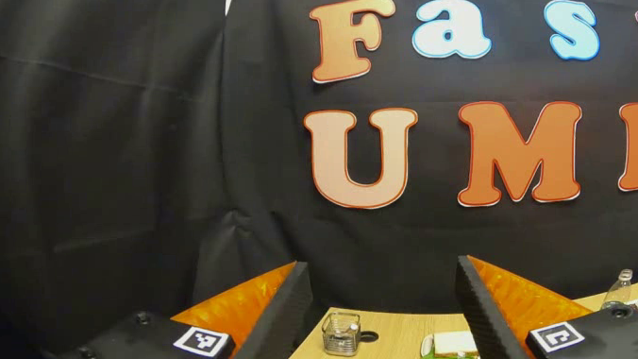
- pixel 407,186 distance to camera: 72.8 cm.
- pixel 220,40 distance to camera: 85.4 cm.
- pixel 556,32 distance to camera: 51.3 cm.
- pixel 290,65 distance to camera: 82.7 cm.
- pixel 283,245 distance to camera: 91.0 cm.
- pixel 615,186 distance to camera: 50.5 cm.
